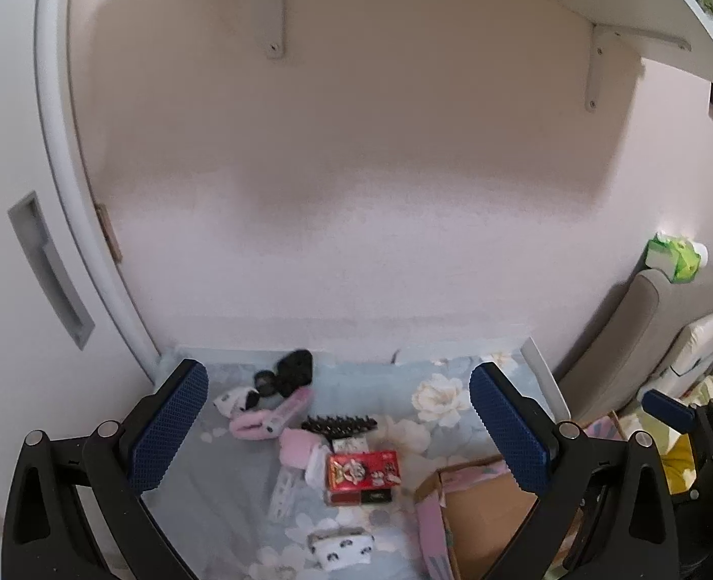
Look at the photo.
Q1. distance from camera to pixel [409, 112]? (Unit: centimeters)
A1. 30.2 cm, roughly.

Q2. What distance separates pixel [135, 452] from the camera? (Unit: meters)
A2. Estimated at 0.058 m.

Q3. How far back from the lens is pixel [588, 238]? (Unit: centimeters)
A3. The depth is 45.0 cm.

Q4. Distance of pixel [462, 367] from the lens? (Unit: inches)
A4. Pixel [462, 367] sits about 21.6 in away.

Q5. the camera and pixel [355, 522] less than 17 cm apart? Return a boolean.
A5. false

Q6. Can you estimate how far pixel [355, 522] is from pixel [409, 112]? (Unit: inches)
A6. It's about 19.8 in.

